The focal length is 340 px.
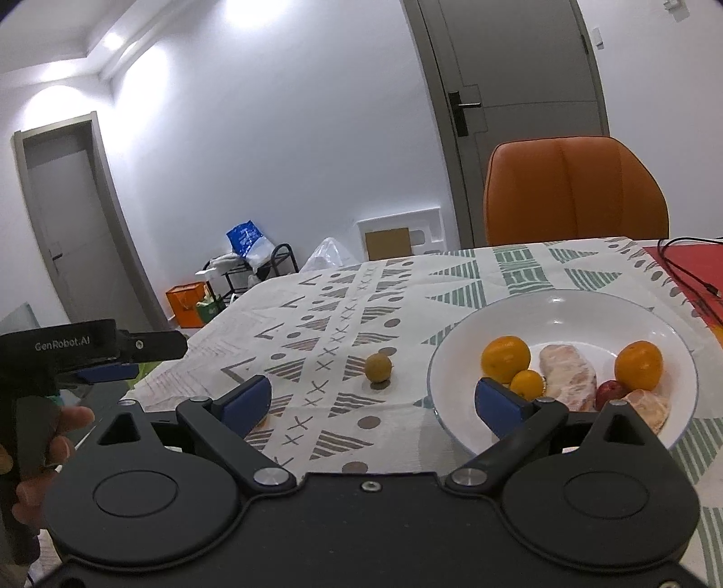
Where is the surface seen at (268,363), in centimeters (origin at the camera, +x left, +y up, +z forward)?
(11.6, -7.3, 36.4)

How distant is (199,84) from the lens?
1.65m

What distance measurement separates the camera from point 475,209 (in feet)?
5.39

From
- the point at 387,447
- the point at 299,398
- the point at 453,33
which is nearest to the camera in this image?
the point at 387,447

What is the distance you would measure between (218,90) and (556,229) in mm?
2035

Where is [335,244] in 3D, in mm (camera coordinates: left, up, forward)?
(192, 296, 1807)

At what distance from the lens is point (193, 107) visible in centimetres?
174.0

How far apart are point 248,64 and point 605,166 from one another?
1906mm

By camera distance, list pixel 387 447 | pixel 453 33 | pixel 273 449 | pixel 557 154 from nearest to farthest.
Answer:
pixel 387 447
pixel 273 449
pixel 557 154
pixel 453 33

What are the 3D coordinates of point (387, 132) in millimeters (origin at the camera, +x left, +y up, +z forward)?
(-80, 854, 1586)

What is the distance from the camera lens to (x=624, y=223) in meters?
0.62

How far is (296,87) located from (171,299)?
6.203 feet

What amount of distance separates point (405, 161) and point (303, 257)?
85.3 cm

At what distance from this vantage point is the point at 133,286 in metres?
2.32

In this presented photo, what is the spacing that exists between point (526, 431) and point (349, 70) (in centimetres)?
185.6

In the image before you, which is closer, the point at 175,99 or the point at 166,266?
the point at 175,99

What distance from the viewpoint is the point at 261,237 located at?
6.593ft

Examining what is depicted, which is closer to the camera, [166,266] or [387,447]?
[387,447]

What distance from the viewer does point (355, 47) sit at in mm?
1389

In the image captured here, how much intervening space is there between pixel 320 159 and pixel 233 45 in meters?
0.97

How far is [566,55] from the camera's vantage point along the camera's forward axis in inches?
44.09

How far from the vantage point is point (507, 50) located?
47.66 inches
